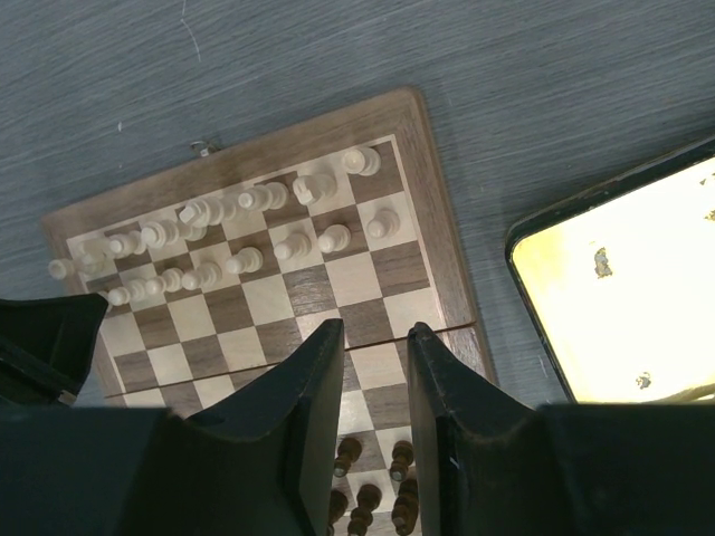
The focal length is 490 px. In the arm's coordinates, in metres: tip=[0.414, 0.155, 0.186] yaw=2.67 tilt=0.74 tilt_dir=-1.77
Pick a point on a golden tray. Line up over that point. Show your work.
Golden tray: at (685, 270)
Spot straight below the gripper: (432, 265)
Error right in the image ~ 0.145 m
Error up in the image ~ -0.001 m
Image right, in the arm's axes = (cos(yaw), sin(yaw)) = (cos(2.67), sin(2.67)) = (-0.891, 0.454)
Image up, in the arm's axes = (-sin(yaw), cos(yaw)) = (-0.454, -0.891)
Move = error right * image right + error up * image up = 0.145 * (-0.891, 0.454) + (-0.001) * (-0.454, -0.891) = (-0.129, 0.067) m
New position = tip + move = (0.414, 0.155) + (-0.129, 0.067) = (0.285, 0.222) m
Distance to move = sqrt((-0.129)**2 + 0.067**2) = 0.145 m
Lined up already (within 0.02 m)? 0.145 >= 0.02, so no
